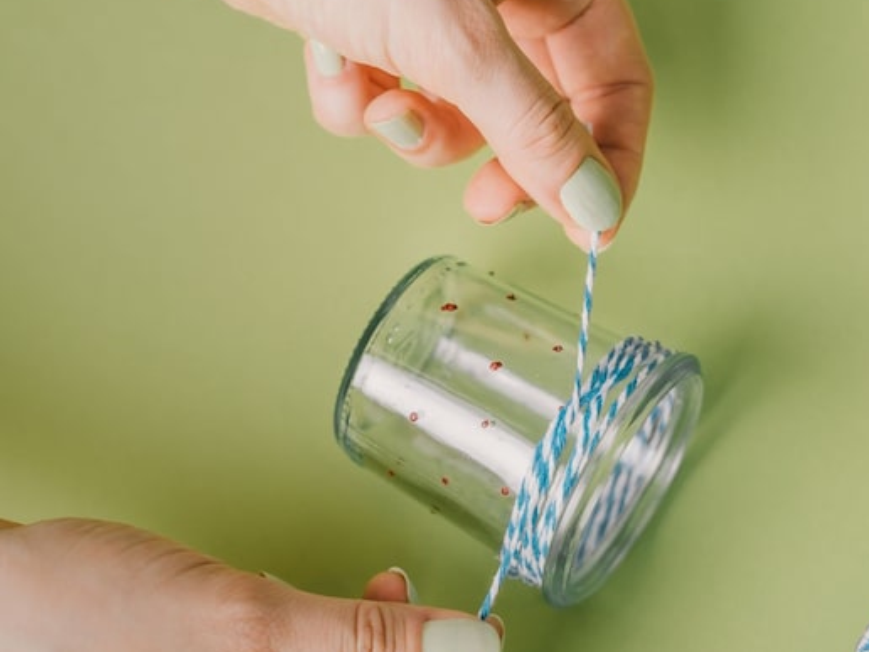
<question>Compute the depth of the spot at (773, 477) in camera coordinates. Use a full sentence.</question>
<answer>The distance from the camera to the spot at (773, 477) is 51.1cm.</answer>
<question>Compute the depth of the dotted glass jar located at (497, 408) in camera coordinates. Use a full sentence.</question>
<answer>The distance from the camera to the dotted glass jar located at (497, 408) is 50.1cm.</answer>
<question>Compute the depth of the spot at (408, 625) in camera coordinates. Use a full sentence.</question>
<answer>The distance from the camera to the spot at (408, 625) is 45.7cm.</answer>
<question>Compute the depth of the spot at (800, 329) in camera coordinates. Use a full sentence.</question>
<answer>The distance from the camera to the spot at (800, 329) is 51.5cm.</answer>
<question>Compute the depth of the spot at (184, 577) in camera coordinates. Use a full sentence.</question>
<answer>The distance from the camera to the spot at (184, 577) is 46.7cm.</answer>
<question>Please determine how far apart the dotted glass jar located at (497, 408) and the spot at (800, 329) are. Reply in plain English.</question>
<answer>Straight-line distance, the dotted glass jar located at (497, 408) to the spot at (800, 329): 7.9cm.</answer>
